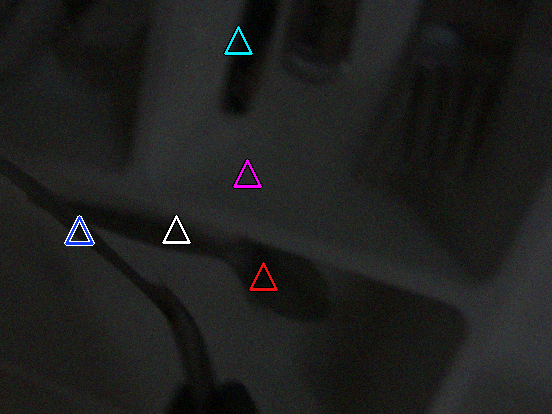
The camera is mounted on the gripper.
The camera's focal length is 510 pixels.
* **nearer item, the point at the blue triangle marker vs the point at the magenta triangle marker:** point at the magenta triangle marker
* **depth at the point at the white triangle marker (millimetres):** 198
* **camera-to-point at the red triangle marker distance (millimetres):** 189
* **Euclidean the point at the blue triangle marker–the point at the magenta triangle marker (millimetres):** 79
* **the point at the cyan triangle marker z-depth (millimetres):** 166
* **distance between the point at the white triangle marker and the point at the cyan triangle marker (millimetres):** 75
